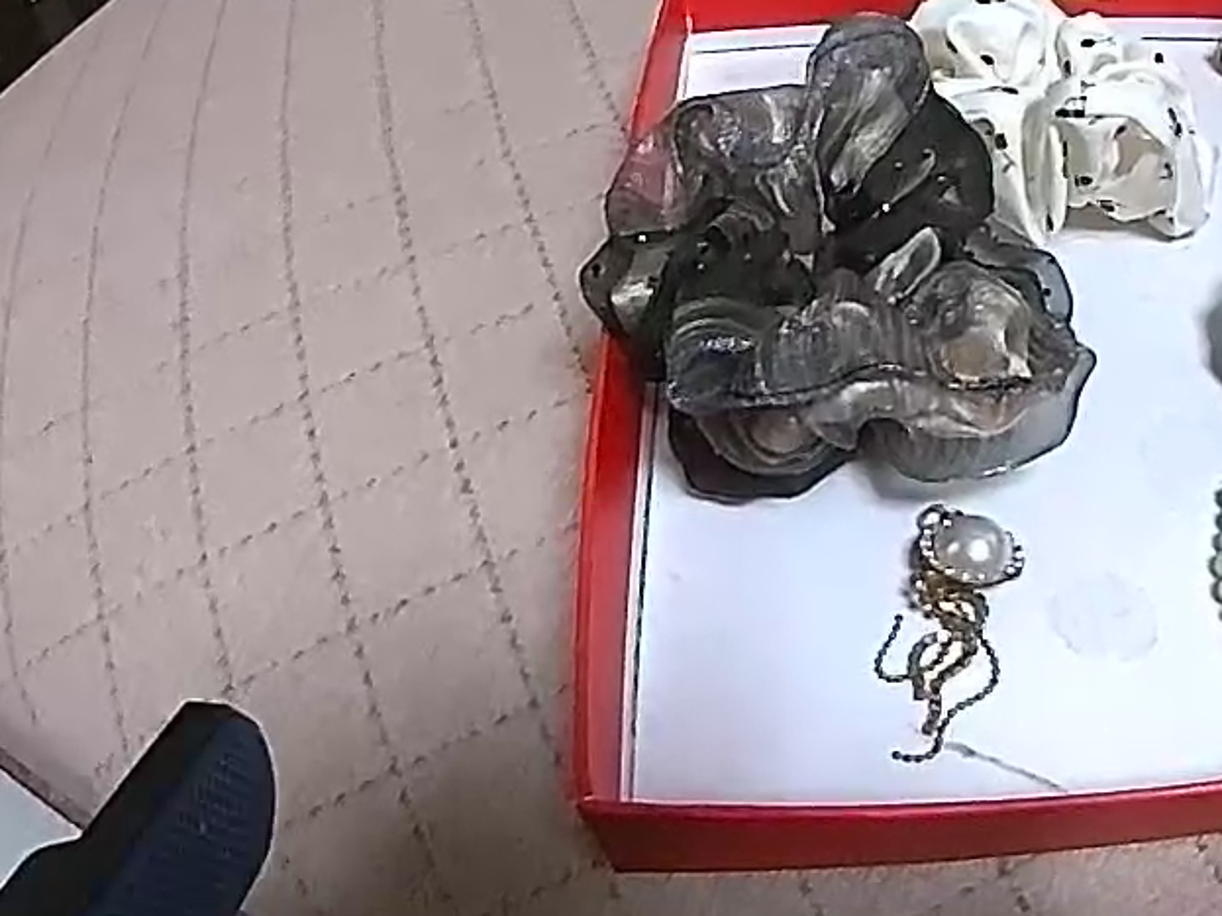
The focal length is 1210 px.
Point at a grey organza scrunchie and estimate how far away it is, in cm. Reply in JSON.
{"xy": [832, 287], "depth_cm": 21.5}
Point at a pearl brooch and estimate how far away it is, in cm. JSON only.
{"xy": [960, 561], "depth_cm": 21.7}
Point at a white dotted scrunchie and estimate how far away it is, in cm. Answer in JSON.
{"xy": [1077, 130], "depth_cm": 25.0}
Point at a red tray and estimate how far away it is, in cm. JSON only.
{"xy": [920, 836], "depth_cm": 17.8}
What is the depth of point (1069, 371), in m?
0.218
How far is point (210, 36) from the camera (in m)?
0.438
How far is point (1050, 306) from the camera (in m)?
0.239
